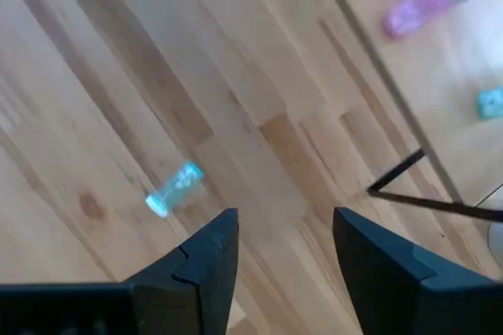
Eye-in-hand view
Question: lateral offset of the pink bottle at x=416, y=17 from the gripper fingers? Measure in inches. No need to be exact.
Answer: right 4

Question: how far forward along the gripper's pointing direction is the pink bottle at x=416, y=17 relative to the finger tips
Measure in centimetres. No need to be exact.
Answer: 14

